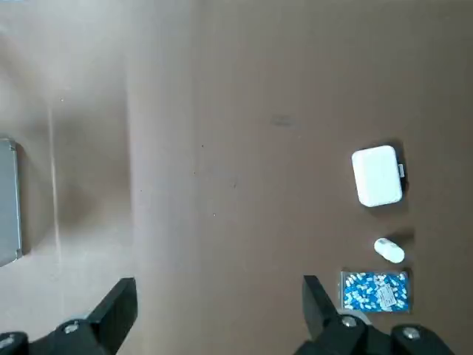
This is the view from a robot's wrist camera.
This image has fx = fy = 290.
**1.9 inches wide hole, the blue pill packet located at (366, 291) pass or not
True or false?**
False

